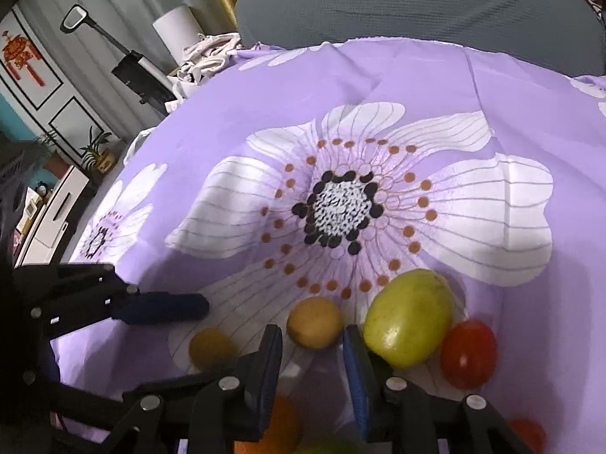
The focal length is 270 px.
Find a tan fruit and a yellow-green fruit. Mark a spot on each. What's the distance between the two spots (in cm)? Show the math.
Tan fruit: at (314, 337), depth ~ 11.5 cm
Yellow-green fruit: at (410, 317), depth ~ 9.2 cm
Gap across the image ~ 3.7 cm
Depth gap = 11.5 - 9.2 = 2.3 cm
Total distance = sqrt(gap across the image**2 + depth gap**2) = sqrt(3.7**2 + 2.3**2) = 4.4 cm
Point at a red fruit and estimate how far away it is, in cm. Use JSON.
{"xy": [468, 354], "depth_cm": 8.7}
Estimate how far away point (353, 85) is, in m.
0.22
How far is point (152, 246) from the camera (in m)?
0.20
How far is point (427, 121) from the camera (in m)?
0.16
